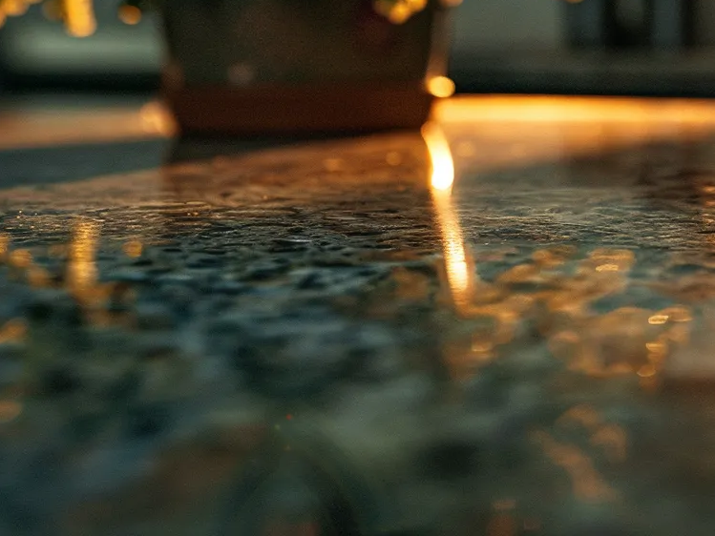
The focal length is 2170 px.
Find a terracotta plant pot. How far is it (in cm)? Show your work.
Pixel: (295, 58)
Opposite edges: (168, 51), (442, 61)
Size in pixels = √((442 - 168)² + (61 - 51)²) = 274 px
Real size ≈ 12.5 cm
Depth = focal length × real size / size in pixels = 2170 × 12.5 / 274 = 99.0 cm
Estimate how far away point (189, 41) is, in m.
0.991
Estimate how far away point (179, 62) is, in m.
1.000
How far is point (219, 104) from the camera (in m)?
0.994
